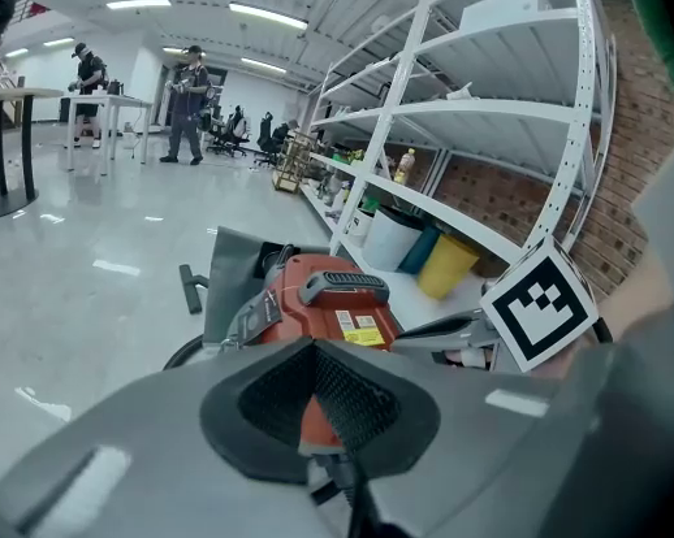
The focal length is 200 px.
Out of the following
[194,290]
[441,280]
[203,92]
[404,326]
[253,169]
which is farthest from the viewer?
[253,169]

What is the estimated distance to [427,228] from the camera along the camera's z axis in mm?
947

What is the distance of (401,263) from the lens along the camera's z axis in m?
1.113

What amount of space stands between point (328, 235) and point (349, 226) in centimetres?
47.1

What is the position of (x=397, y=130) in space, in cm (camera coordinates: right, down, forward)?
(50.8, -106.9, 130.4)

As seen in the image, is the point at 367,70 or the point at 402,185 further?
the point at 367,70

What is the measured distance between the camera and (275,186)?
2.400 meters

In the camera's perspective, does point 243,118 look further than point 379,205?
Yes

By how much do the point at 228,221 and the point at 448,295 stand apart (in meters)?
1.489

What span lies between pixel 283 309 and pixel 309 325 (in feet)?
0.142

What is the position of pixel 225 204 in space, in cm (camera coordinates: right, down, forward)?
(-93.7, -53.5, 143.2)

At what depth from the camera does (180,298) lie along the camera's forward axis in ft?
1.976

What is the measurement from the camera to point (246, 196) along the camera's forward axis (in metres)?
1.790

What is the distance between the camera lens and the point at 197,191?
4.729 ft

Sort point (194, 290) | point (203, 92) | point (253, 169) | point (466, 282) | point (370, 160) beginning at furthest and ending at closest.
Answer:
point (253, 169) > point (203, 92) > point (466, 282) > point (370, 160) > point (194, 290)

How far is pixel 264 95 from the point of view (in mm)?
4055

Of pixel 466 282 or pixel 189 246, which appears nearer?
pixel 189 246

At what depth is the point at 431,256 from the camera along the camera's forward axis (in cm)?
95.5

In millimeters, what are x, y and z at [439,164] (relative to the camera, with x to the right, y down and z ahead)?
(784, -754, 1275)

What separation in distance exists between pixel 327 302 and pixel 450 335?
0.154 meters

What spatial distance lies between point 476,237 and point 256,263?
2.065 ft

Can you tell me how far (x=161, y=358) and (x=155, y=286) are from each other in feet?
1.053

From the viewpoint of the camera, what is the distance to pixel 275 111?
173.65 inches
